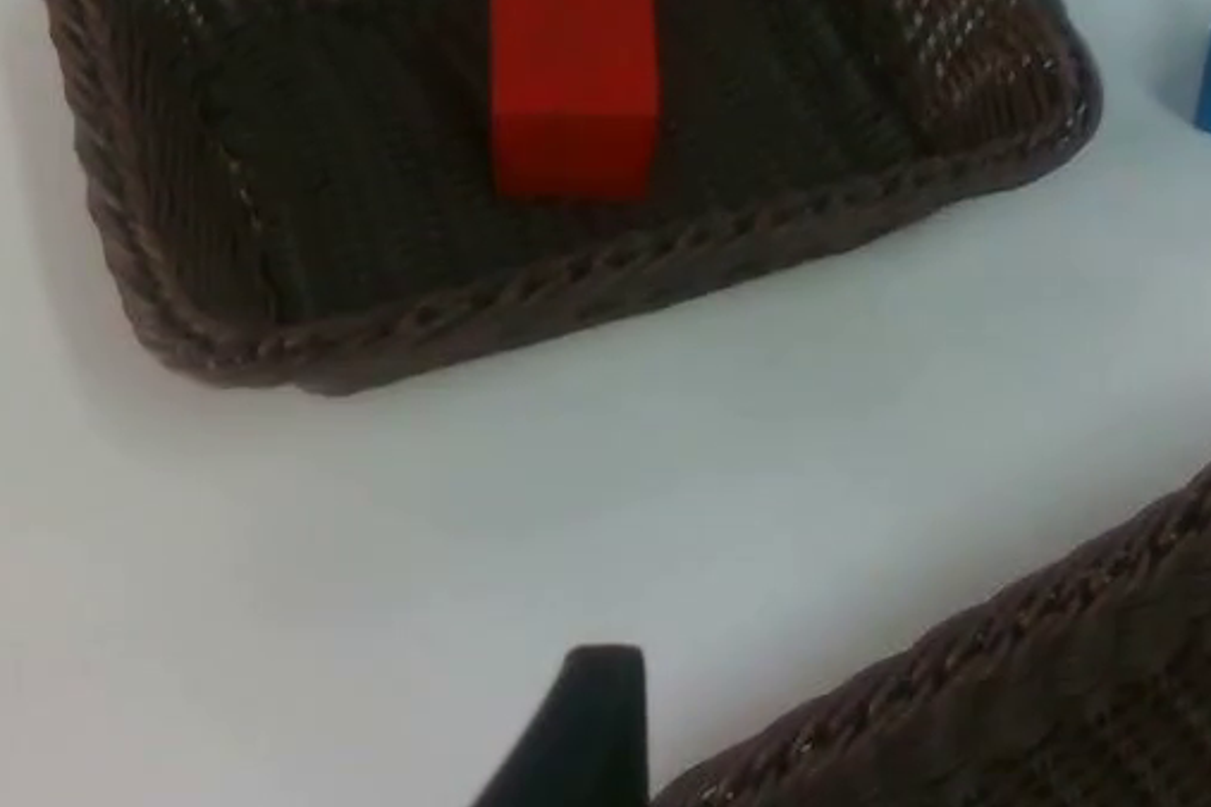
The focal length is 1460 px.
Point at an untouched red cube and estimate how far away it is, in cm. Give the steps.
Pixel: (574, 39)
Endpoints: (493, 87), (658, 87)
Span in the image = 658 - 493 = 165 px
Real span ~ 4.8 cm
Distance = focal length * real span / span in the image = 1460 * 4.8 / 165 = 42.5 cm
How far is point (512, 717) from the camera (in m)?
0.409
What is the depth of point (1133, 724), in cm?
41.4
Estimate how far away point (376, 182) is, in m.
0.470
